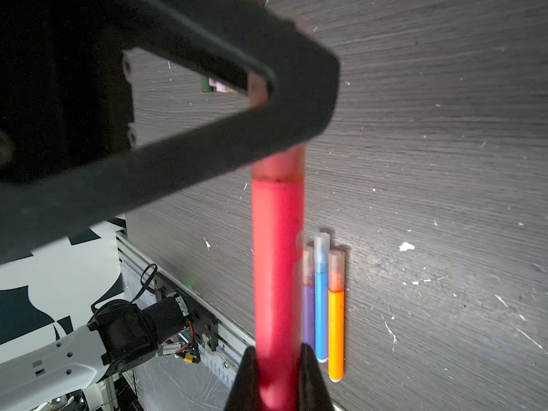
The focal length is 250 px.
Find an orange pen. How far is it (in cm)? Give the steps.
Position in the image: (336, 257)
Edges: (336, 249), (336, 381)
Span in the image = 381 - 249 = 132 px
True span: about 13.4 cm
Distance from the camera = focal length * true span / span in the image = 250 * 13.4 / 132 = 25.4 cm
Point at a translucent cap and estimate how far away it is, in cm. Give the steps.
Position in the image: (321, 240)
Edges: (321, 232), (321, 272)
Span in the image = 272 - 232 = 40 px
True span: about 3.7 cm
Distance from the camera = focal length * true span / span in the image = 250 * 3.7 / 40 = 23.1 cm
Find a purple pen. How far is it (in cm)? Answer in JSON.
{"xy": [311, 302], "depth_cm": 26.3}
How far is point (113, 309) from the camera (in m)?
0.39
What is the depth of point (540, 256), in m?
0.15
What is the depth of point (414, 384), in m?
0.22
